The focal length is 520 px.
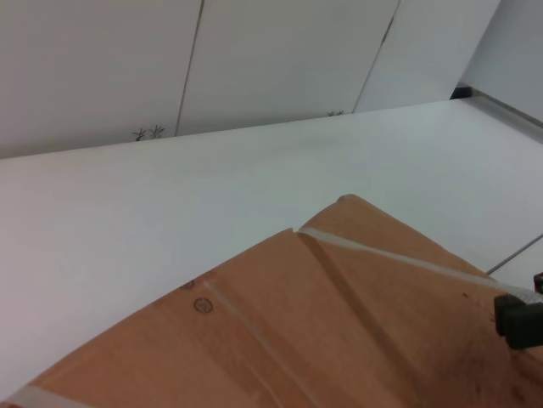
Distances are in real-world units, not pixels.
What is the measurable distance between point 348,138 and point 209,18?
33.1cm

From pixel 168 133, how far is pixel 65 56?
19.1 cm

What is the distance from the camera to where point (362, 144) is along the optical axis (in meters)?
0.883

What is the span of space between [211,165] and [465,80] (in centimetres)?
84.7

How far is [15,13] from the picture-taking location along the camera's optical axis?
20.72 inches

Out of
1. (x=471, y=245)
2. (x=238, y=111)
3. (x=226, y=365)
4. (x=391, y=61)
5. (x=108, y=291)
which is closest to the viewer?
(x=226, y=365)

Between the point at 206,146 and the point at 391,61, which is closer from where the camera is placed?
the point at 206,146

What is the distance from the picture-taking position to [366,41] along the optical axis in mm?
897

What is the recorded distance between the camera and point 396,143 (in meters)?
0.928

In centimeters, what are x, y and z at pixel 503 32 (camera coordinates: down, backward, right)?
(-39.3, -118.2, 53.8)

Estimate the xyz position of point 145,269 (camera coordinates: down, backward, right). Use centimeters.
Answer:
(6.0, -49.2, -11.4)

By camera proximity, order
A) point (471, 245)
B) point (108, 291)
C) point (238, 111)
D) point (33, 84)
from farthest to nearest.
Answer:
point (238, 111), point (471, 245), point (33, 84), point (108, 291)

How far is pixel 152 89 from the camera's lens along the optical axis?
68.5 cm

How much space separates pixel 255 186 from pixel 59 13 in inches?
11.71

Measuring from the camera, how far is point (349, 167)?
793 millimetres

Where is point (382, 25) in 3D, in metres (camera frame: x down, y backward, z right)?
(-0.313, -0.899, 0.201)

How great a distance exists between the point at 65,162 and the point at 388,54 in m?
0.626

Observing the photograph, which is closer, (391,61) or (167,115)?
(167,115)

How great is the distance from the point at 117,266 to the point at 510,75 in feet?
3.462

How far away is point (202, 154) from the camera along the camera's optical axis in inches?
27.88

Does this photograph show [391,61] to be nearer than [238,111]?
No

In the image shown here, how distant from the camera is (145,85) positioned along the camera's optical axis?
0.673 meters

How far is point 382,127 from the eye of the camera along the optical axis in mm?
975
